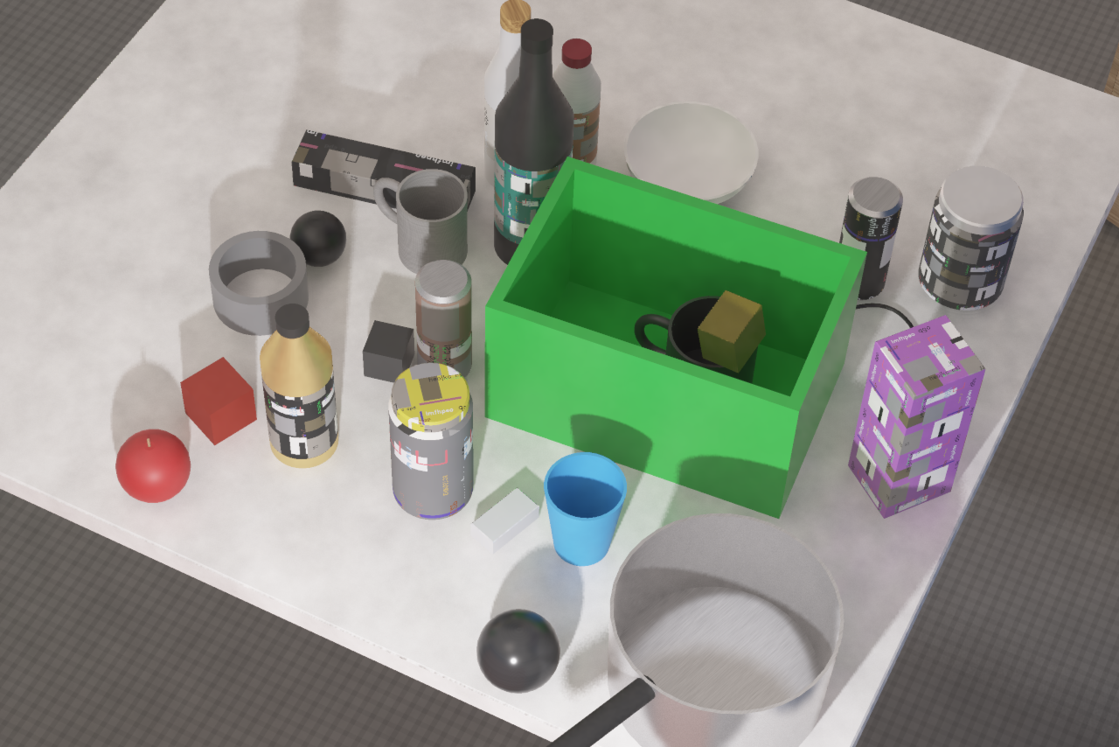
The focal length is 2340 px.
Operator: What is the depth value of the cup at pixel <584, 506>? Give it in meters. Just the number.
Robot: 2.17
Operator: Find the distance between the block at pixel <732, 331> and the camera. Give it in meters. Just the number.
Robot: 2.16
Operator: What's the camera's distance to the jar at pixel <431, 441>? Give it in meters. Just the number.
Robot: 2.07
Operator: What's the depth of the cube at pixel <388, 351> in this frame? Give it in meters. Just the number.
Robot: 2.25
Operator: How do the spot at pixel <810, 250> and the spot at pixel <107, 551> compare, which is closer to the camera?
Robot: spot at pixel <810, 250>
Operator: Nearer to camera: the spot at pixel <589, 213>, or the spot at pixel <902, 680>?
Robot: spot at pixel <589, 213>
Operator: How far from the block at pixel <732, 331> is the cup at pixel <584, 506>? Give it in meters. Just the number.
Robot: 0.21
Operator: Does the camera see the spot at pixel <502, 333> at a greater distance than the spot at pixel <1074, 589>? Answer yes or no.
Robot: No.
